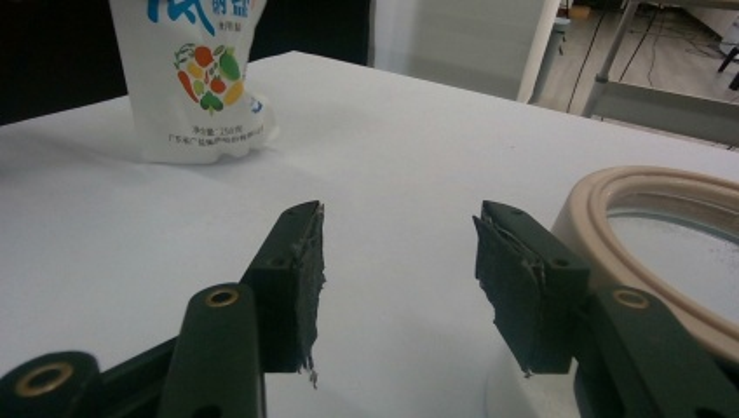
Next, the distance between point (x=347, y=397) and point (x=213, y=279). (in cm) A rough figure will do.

9

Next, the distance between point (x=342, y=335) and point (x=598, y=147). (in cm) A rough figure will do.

31

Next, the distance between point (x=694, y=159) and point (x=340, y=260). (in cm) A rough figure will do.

35

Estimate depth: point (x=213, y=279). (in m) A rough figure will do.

0.19

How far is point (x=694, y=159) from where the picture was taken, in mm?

342

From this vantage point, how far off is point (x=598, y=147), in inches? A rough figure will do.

14

